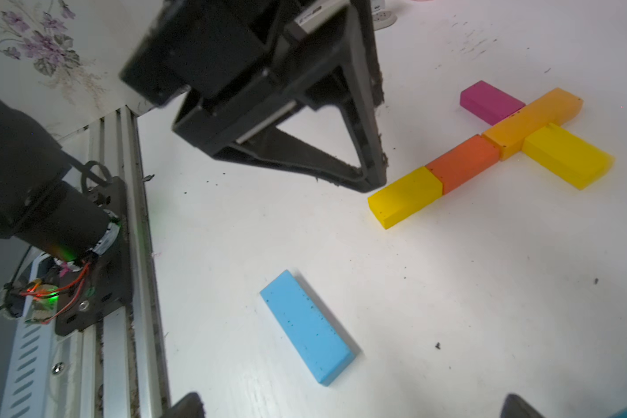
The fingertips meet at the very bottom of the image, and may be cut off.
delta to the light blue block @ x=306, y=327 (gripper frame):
left by 3 centimeters / down by 6 centimeters / forward by 10 centimeters
